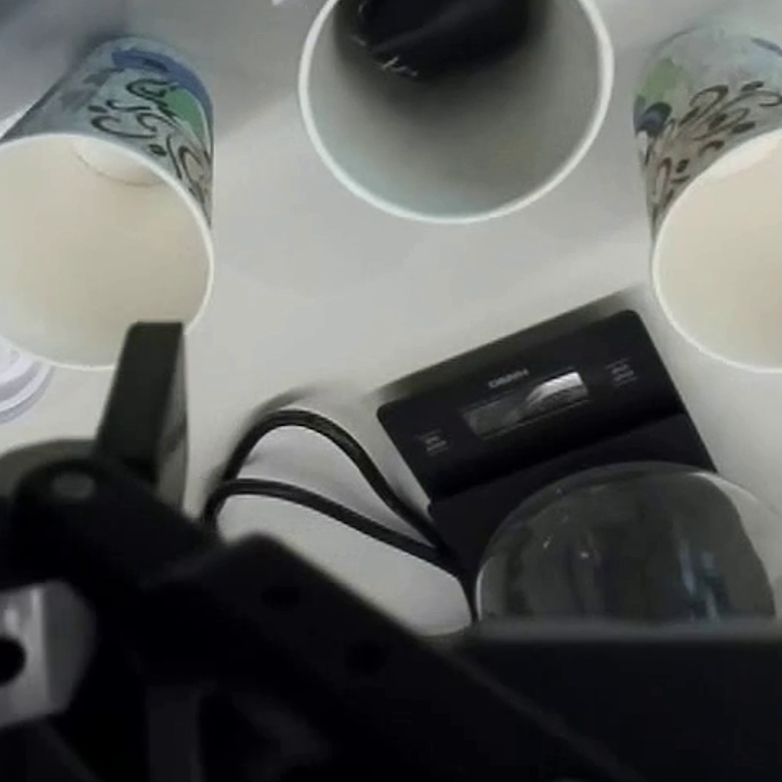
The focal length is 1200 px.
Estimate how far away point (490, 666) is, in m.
0.089
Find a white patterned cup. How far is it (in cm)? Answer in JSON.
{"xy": [74, 209], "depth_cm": 41.8}
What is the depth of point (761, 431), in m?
0.532
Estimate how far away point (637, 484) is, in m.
0.514
